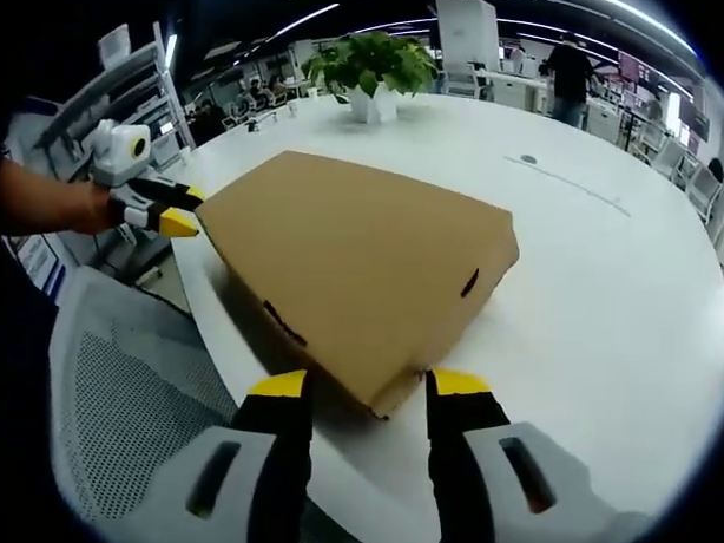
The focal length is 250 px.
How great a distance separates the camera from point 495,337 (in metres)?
0.185

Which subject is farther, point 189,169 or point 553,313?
point 189,169

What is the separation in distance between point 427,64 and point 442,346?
739 mm

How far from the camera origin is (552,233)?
24.8 centimetres

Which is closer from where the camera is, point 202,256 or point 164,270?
point 202,256

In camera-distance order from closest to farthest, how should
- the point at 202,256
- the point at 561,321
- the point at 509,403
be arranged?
the point at 509,403 < the point at 561,321 < the point at 202,256

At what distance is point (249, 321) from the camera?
241 mm

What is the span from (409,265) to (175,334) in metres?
0.270

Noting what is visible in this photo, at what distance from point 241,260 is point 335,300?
8.7 cm

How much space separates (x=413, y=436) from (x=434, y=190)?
0.185m

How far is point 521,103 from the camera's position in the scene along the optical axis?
6.434 feet

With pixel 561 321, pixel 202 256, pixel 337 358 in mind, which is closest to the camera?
pixel 337 358

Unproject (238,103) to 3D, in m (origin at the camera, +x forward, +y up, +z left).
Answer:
(4.842, 4.387, 3.280)

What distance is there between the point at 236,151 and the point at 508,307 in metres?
0.939

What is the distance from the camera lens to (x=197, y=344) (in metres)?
0.233

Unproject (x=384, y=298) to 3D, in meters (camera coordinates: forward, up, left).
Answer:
(0.126, -0.014, -0.012)

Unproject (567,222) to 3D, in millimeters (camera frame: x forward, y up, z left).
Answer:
(255, 66, -288)

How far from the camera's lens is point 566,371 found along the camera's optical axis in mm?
145

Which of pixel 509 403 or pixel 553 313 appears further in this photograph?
pixel 553 313

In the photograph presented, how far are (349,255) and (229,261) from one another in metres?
0.097

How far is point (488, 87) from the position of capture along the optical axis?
2.191 metres

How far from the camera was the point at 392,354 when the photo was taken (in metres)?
0.105

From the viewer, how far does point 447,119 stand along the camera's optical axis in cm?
59.7
